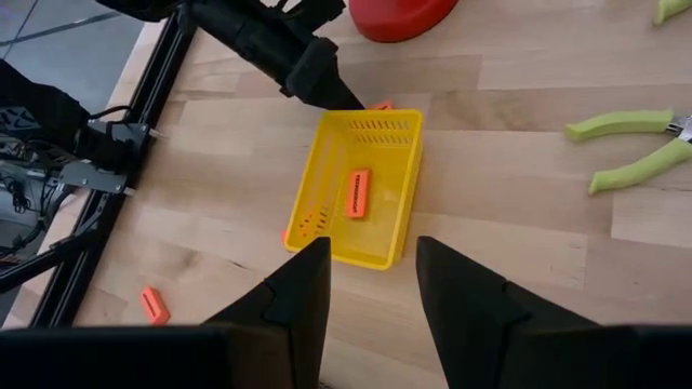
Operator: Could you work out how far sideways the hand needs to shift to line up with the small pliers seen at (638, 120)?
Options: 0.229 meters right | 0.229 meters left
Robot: 0.229 meters right
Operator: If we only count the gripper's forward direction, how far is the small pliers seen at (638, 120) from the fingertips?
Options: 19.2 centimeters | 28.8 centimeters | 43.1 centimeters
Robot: 19.2 centimeters
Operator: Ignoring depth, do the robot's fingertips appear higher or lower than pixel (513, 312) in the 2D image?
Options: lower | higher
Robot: higher
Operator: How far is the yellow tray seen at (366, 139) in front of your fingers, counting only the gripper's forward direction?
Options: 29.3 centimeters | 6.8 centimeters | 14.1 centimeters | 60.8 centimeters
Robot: 29.3 centimeters
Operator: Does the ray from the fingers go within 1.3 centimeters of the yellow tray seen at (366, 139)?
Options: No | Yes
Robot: No
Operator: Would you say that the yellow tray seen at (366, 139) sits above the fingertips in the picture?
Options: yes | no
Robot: yes
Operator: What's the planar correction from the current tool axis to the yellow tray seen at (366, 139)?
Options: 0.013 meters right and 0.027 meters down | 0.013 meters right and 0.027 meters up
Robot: 0.013 meters right and 0.027 meters down
